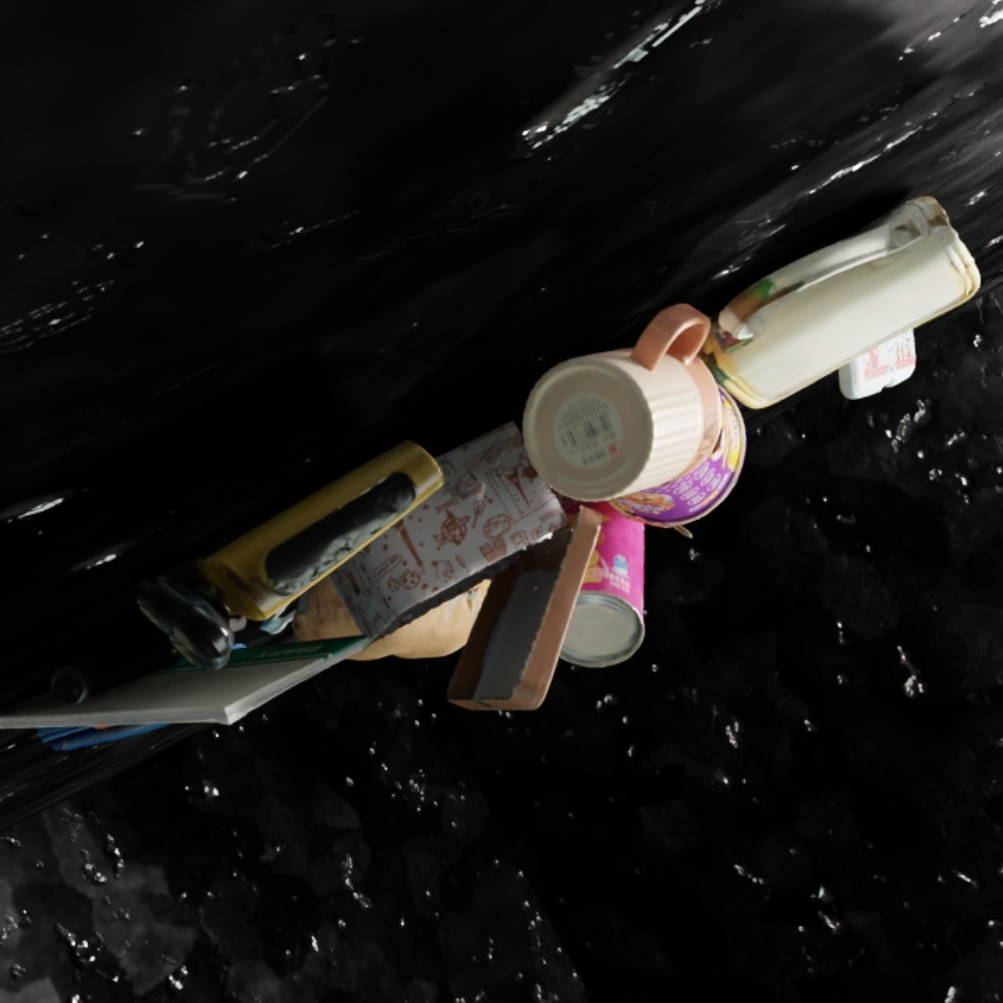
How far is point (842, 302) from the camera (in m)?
0.732
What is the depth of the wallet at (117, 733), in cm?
96.3
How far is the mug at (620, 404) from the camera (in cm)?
71.8
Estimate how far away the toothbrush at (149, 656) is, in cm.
88.3
